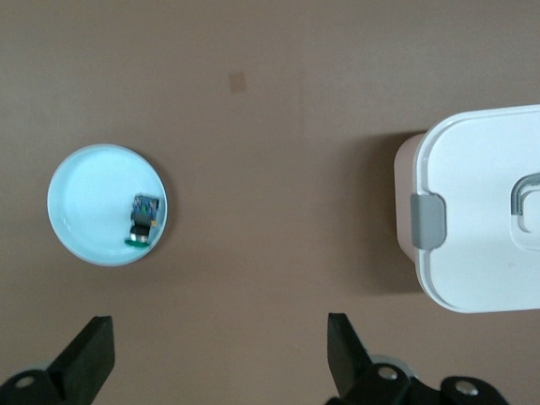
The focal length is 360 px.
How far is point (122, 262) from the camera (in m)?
0.564
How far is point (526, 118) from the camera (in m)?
0.395
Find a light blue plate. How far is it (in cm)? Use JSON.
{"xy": [96, 184], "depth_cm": 56.8}
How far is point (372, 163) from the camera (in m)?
0.560
